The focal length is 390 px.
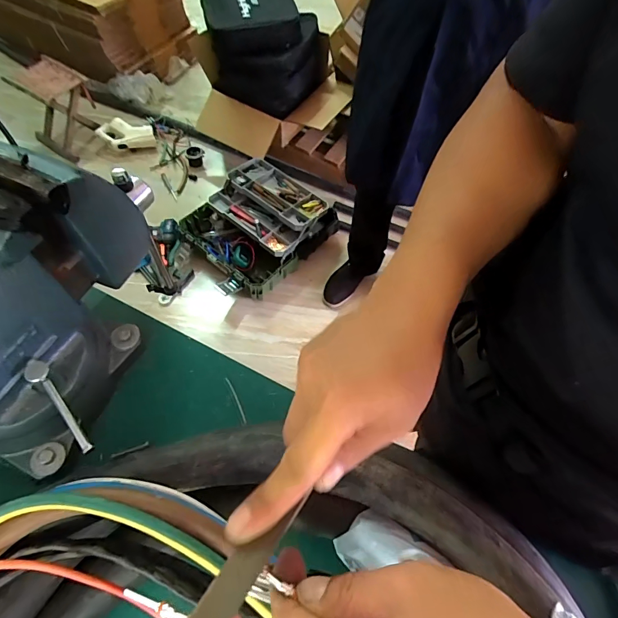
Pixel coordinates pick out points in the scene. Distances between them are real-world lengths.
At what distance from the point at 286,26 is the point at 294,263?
2.903 feet

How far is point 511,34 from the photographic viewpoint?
0.61 m

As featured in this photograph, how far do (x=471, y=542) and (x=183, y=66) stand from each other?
8.915 ft

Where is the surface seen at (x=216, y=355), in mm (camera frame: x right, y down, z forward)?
(-103, 52, 440)

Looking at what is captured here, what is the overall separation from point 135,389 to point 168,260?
3.995 ft

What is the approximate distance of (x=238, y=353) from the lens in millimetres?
1354

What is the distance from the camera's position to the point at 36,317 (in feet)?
1.12

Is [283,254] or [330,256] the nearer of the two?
[283,254]

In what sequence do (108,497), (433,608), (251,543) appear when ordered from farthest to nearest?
1. (108,497)
2. (251,543)
3. (433,608)

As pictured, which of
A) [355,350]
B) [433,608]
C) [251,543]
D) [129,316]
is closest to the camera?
[433,608]

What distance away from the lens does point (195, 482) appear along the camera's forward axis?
0.30 m

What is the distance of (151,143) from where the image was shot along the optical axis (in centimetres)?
196.4

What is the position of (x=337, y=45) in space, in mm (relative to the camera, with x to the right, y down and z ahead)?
(111, -1034, 1545)

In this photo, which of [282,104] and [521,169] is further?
[282,104]

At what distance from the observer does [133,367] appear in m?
0.42

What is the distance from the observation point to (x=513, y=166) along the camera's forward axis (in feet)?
0.90

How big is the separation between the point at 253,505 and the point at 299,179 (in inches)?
65.67

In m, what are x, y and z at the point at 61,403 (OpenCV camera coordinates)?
(-0.209, 0.080, 0.332)

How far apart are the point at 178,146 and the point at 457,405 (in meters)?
2.03

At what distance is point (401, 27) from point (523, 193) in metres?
0.55

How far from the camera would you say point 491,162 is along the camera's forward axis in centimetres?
27.8

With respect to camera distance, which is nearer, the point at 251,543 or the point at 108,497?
the point at 251,543

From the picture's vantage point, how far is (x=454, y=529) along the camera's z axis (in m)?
0.29
